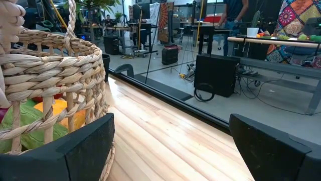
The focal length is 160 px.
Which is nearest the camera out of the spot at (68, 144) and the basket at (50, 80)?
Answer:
spot at (68, 144)
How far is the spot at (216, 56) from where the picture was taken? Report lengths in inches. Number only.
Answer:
97.0
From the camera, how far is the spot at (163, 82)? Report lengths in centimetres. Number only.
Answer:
312.7
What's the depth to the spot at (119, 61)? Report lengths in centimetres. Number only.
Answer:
455.9
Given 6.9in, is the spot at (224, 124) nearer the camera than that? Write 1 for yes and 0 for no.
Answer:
0
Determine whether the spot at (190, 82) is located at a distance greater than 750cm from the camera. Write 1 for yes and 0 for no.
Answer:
0
